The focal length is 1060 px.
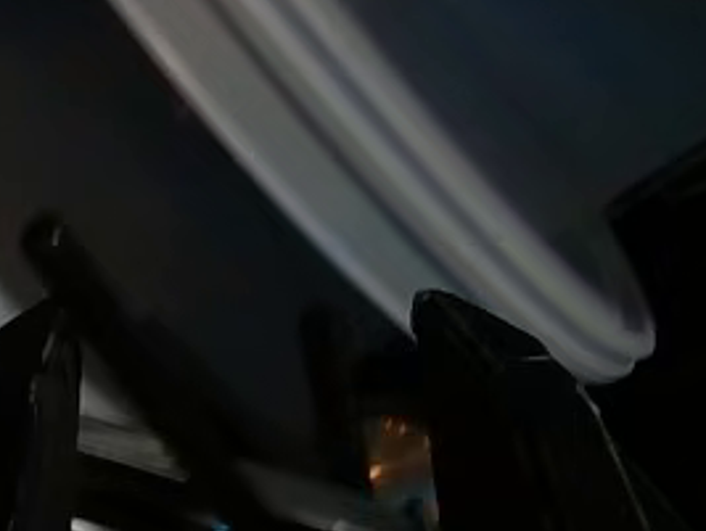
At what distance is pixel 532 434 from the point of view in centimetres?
8.5

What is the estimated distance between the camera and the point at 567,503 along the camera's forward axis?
79 mm

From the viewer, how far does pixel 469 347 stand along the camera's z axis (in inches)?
3.83

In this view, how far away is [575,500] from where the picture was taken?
80 millimetres

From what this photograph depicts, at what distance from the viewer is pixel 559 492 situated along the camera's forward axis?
0.263ft
